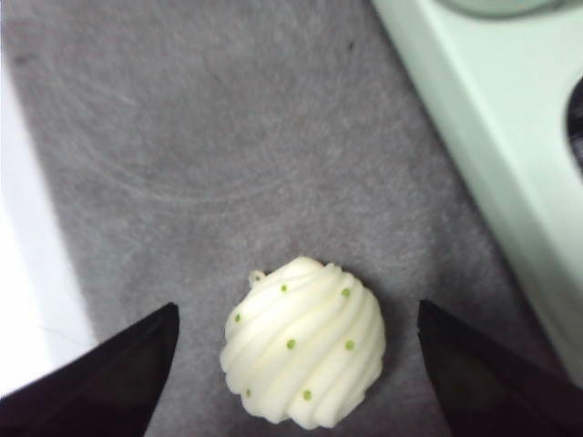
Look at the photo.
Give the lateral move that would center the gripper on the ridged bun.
0.001 m right.

